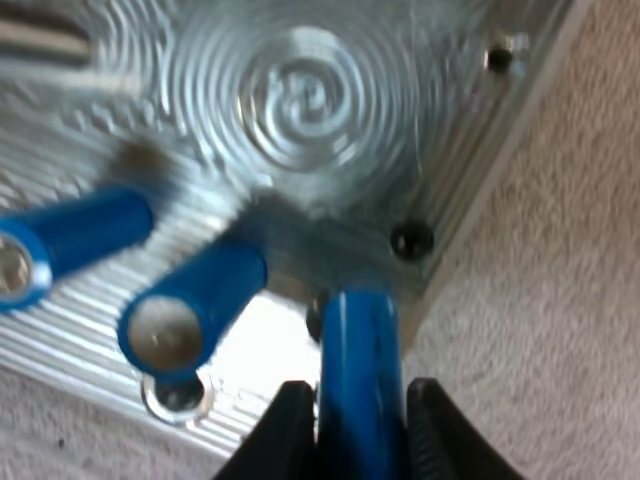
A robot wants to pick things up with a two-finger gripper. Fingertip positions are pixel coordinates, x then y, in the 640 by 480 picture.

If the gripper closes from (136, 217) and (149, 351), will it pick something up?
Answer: No

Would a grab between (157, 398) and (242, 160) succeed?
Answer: Yes

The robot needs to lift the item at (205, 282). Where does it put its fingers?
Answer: [[211, 391], [229, 177]]

